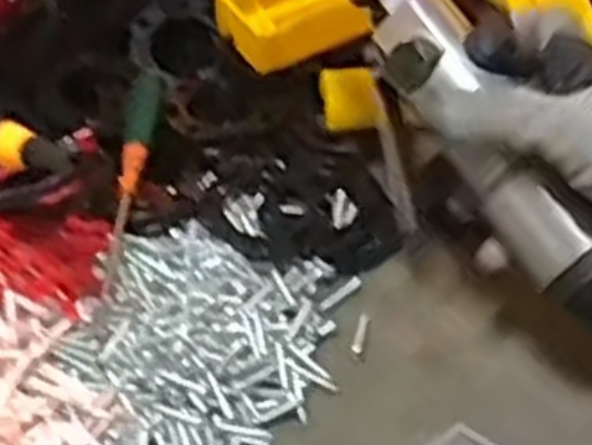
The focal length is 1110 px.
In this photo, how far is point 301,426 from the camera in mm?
431

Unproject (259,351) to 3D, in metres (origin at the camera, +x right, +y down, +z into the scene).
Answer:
(-0.015, 0.052, 0.446)

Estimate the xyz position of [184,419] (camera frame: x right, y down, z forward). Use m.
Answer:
(-0.043, 0.076, 0.430)

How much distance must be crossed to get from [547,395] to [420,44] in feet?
0.473

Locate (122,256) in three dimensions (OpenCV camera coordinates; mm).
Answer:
(-73, 14, 474)

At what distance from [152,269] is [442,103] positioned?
14.5 centimetres

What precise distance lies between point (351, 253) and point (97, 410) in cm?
12.8

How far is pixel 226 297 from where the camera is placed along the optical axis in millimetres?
455

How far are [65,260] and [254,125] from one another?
109 mm

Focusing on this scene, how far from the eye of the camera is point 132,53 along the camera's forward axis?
563 mm

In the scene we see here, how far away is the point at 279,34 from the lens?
1.711 feet

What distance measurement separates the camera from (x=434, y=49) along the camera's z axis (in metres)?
0.414

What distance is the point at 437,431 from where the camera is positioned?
1.396 ft

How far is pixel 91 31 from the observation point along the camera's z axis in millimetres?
565

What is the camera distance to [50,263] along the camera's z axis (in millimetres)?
465

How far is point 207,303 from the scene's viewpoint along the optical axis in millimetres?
452

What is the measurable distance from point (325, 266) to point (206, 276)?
0.052 m

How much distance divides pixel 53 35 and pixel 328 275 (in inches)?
7.55
